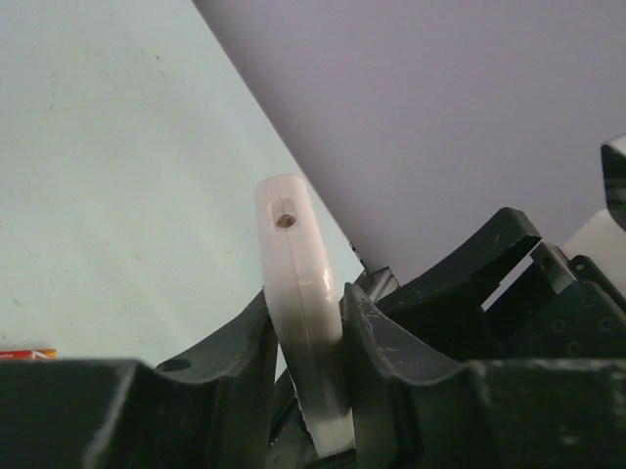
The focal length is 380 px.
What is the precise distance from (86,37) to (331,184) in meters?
0.459

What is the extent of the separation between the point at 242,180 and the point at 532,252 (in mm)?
468

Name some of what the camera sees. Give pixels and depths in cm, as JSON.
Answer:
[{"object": "white remote control", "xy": [294, 245], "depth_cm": 10.6}]

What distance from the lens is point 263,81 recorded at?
0.754m

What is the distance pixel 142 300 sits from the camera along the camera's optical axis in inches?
15.26

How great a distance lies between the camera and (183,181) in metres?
0.495

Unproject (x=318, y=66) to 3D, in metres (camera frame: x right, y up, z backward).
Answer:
(0.004, 0.313, -0.698)

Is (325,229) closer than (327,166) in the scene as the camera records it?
Yes

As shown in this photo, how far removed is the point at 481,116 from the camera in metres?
0.611

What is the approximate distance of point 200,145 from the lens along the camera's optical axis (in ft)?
1.791

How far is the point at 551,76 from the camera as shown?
55.3cm

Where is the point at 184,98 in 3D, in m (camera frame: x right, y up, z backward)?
(-0.196, 0.207, -0.564)

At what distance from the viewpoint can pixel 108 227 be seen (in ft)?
1.293

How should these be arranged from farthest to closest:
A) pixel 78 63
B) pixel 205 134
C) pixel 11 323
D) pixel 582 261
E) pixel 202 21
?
pixel 202 21
pixel 205 134
pixel 78 63
pixel 11 323
pixel 582 261

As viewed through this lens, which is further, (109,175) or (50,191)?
(109,175)

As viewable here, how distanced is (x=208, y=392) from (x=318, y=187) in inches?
29.01

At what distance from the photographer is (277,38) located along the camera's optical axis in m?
0.712

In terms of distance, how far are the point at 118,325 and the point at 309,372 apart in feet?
1.022
